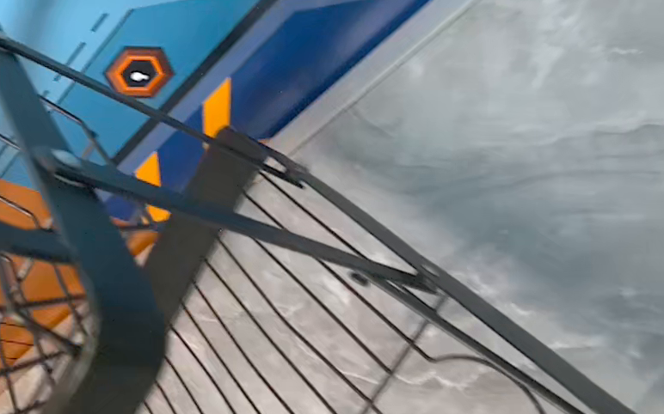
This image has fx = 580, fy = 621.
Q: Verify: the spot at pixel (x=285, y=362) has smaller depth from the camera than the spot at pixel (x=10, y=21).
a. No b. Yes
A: a
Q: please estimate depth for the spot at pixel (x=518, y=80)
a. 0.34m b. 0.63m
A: a
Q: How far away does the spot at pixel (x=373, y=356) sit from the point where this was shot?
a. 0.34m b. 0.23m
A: a
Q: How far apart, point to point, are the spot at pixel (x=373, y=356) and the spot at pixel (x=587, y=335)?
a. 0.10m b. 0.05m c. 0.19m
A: a
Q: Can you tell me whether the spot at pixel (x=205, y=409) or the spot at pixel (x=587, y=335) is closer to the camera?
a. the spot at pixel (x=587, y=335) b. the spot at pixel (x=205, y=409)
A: a
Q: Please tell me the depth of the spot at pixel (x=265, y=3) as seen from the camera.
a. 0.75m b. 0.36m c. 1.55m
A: b
